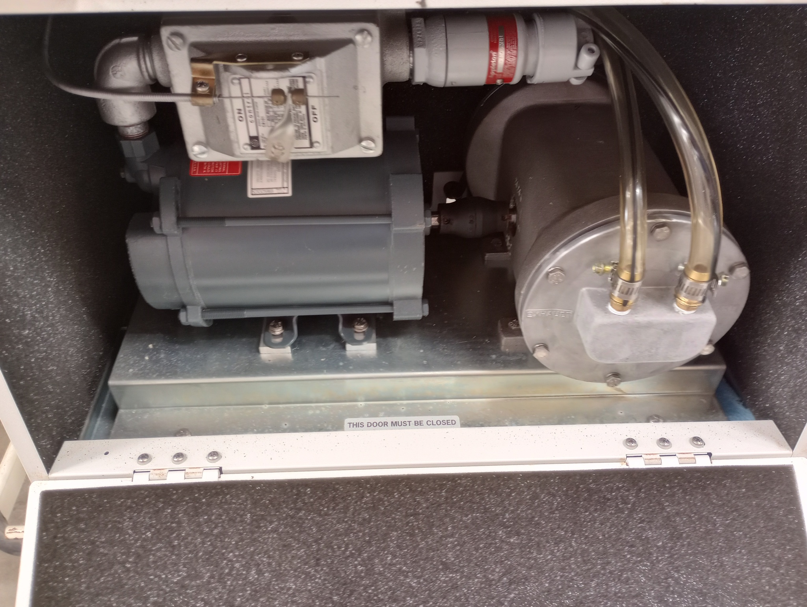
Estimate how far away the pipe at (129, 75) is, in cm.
45.9
